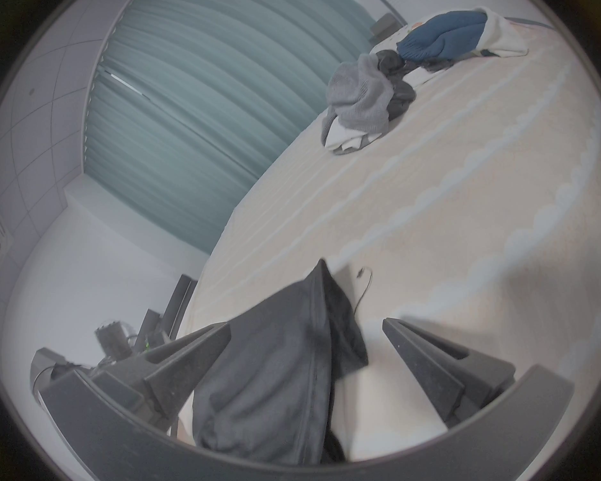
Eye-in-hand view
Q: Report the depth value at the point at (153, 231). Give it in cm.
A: 193.7
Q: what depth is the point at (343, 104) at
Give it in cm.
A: 24.3
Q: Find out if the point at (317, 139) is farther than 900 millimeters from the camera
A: No
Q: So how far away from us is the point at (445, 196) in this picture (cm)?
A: 10.4
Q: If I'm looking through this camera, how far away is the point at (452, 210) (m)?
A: 0.095
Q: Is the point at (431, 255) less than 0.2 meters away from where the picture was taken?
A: Yes
